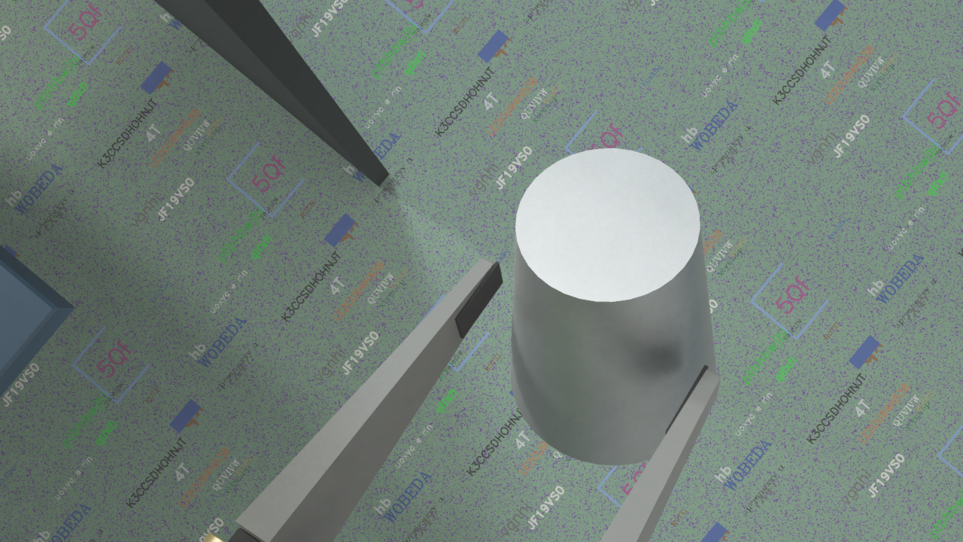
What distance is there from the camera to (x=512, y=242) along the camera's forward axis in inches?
48.49

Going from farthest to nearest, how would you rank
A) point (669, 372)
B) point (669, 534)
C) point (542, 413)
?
point (669, 534) → point (542, 413) → point (669, 372)

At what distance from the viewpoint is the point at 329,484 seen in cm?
30.5

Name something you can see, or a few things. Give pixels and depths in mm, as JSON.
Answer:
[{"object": "cup", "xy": [608, 305], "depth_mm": 282}]

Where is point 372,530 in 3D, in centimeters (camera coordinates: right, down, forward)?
(-12.8, 30.6, 122.3)

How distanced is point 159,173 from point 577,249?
3.393 feet

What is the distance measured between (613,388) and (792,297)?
970 mm

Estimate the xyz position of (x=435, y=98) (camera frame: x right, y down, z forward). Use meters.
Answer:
(-0.054, -0.205, 1.236)

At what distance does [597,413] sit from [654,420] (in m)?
0.020

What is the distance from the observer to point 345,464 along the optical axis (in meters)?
0.309

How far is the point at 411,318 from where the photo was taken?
122.9cm

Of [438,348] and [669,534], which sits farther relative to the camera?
[669,534]

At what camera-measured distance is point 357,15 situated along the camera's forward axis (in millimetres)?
1238

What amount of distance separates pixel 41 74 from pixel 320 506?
3.575 feet

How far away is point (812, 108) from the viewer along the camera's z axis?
123.6cm

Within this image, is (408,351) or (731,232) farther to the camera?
(731,232)

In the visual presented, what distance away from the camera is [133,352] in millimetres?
1229

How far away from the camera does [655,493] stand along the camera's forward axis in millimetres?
289
